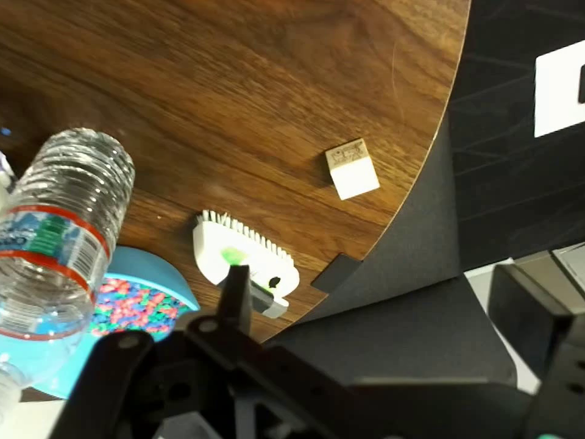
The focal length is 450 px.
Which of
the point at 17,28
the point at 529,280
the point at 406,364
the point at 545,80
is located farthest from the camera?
the point at 545,80

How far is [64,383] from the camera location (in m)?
0.411

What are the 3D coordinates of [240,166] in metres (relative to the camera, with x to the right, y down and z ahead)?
(-0.041, -0.041, 0.350)

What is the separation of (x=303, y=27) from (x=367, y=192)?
0.144 metres

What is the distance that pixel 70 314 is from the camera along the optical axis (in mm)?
218

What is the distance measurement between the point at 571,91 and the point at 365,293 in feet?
3.146

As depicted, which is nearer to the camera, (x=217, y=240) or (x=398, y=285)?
(x=217, y=240)

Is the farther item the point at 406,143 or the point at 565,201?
the point at 565,201

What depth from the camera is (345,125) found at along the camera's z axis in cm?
33.7

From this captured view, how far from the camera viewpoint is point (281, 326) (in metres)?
0.475

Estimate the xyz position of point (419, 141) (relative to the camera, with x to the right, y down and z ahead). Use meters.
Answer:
(0.099, -0.061, 0.350)

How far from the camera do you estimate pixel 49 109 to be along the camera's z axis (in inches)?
12.12

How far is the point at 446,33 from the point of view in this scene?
0.301 m

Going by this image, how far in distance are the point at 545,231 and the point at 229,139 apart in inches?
75.14

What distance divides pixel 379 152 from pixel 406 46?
0.268 feet

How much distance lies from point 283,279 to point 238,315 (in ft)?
0.871

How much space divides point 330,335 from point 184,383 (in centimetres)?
137.9

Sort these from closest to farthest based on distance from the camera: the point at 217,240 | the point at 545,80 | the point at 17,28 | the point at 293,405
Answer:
the point at 293,405, the point at 17,28, the point at 217,240, the point at 545,80

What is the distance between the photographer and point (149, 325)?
44.3 cm

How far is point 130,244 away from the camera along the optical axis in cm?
38.8

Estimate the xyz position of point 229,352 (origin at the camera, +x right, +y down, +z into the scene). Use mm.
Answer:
(-15, 31, 104)

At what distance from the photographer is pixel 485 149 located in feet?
5.274

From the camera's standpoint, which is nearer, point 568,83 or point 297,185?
point 297,185
